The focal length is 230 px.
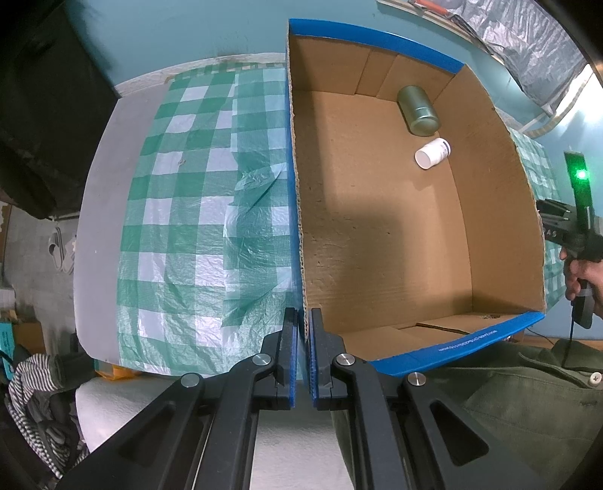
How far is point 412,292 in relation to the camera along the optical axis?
220 mm

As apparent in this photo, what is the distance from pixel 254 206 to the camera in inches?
8.64

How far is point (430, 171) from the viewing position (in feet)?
0.799

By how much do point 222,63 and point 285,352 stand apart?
0.382 metres

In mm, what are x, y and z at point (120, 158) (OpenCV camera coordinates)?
(-236, -126, 216)

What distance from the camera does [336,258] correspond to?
0.219 meters

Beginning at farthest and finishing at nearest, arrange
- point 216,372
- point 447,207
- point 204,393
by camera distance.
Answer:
point 447,207
point 216,372
point 204,393

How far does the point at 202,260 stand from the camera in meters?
0.209

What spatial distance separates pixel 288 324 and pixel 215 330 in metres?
0.126

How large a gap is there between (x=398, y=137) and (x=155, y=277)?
32.6 cm

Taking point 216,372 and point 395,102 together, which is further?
point 395,102

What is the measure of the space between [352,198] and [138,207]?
0.778ft

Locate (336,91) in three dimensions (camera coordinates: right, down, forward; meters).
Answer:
(0.049, -0.215, 0.248)

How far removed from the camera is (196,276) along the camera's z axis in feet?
0.676

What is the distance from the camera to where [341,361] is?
0.077 meters

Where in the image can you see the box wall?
[297,225]

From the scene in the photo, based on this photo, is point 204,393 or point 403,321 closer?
point 204,393

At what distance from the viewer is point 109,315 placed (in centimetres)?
18.9
